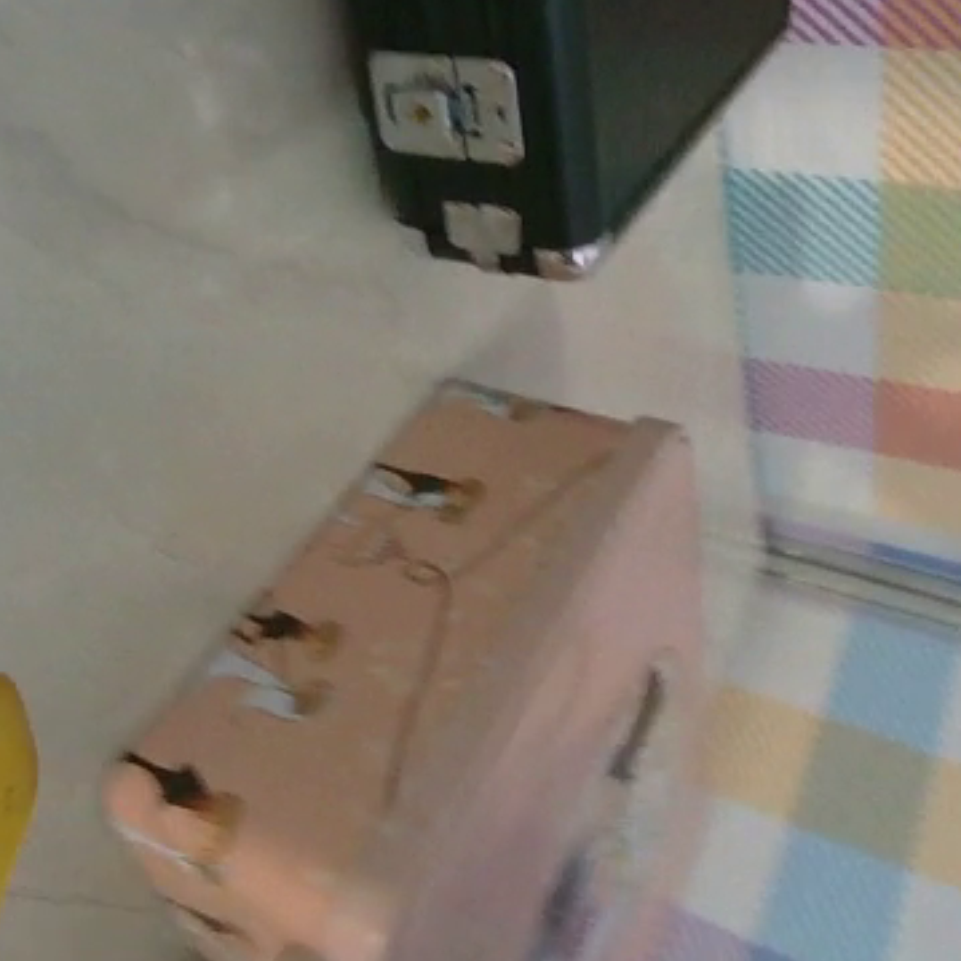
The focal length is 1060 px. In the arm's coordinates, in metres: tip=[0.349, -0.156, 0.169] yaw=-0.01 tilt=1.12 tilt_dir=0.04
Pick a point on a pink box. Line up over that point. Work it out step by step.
Pink box: at (440, 718)
Going straight down, the gripper lands: left of the image
Offset right in the image ≈ 0.103 m
Offset up in the image ≈ -0.117 m
Image right, in the arm's axes = (cos(yaw), sin(yaw)) = (cos(-0.01), sin(-0.01)) = (1.000, -0.010)
Image up, in the arm's axes = (-sin(yaw), cos(yaw)) = (0.010, 1.000)
Move = offset right × image right + offset up × image up = 0.103 × (1.000, -0.010) + (-0.117) × (0.010, 1.000) = (0.102, -0.118) m
Goal = tip + move = (0.349, -0.156) + (0.102, -0.118) = (0.451, -0.274) m
Distance to move = √(0.102² + (-0.118)²) = 0.156 m
Lined up already (within 0.02 m)? 0.156 ≥ 0.02, so no
